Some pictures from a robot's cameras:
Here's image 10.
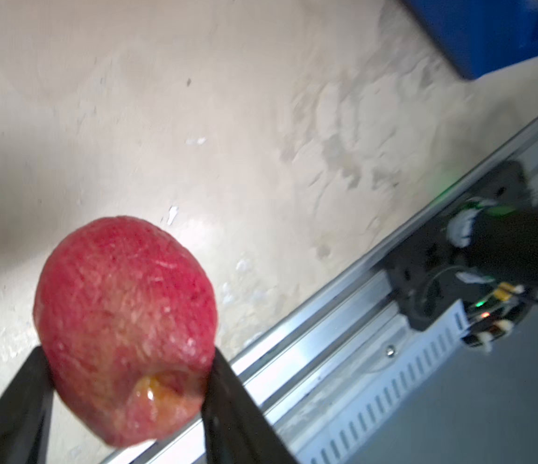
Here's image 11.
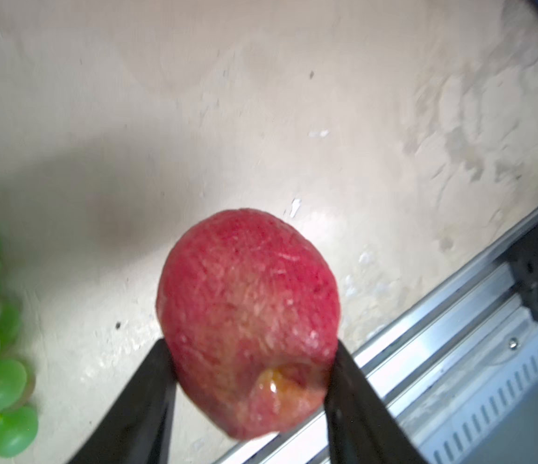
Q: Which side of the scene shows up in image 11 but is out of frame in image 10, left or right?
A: Left.
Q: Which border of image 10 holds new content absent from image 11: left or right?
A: Right.
